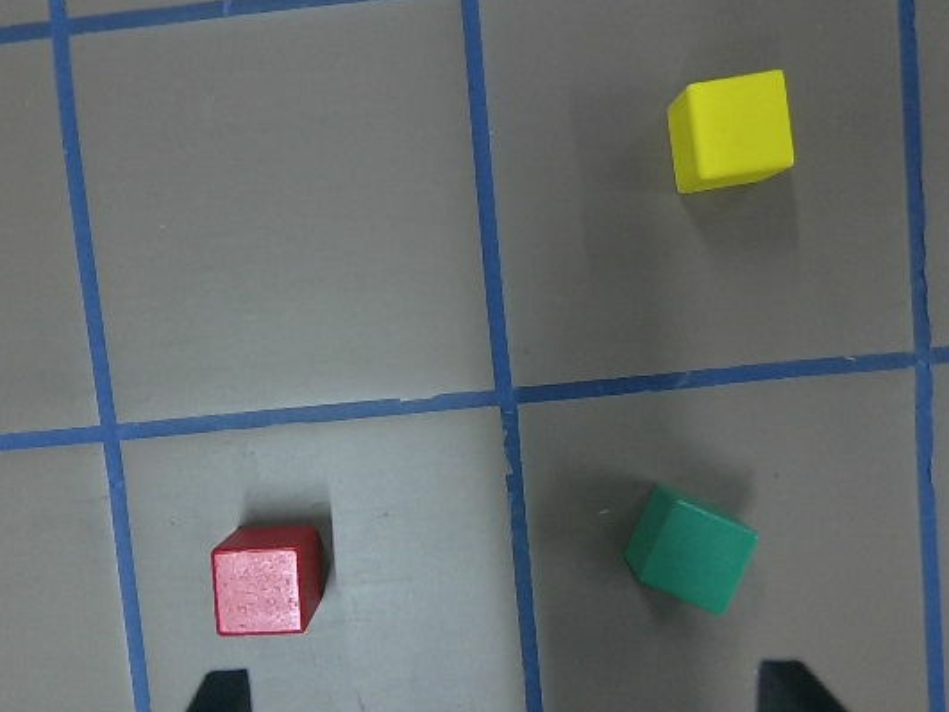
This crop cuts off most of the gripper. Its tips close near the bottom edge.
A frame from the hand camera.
To grasp the red block, the jaws have to slide left.
The forward distance from the fingertips along the approach axis to the red block is 11.2 in.
